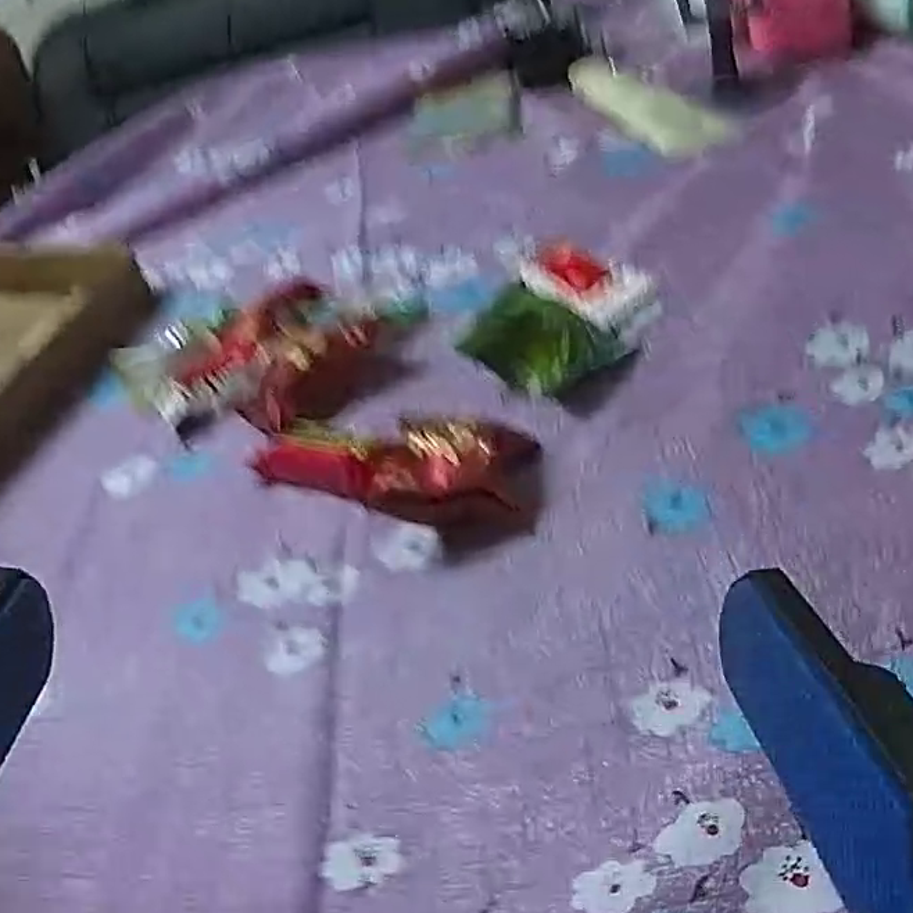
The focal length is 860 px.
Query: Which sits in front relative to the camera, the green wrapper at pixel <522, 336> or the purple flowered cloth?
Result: purple flowered cloth
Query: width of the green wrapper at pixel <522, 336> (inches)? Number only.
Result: 1.9
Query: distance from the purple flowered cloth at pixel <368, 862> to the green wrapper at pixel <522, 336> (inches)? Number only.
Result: 7.9
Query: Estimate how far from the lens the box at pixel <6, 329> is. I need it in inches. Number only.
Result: 20.8
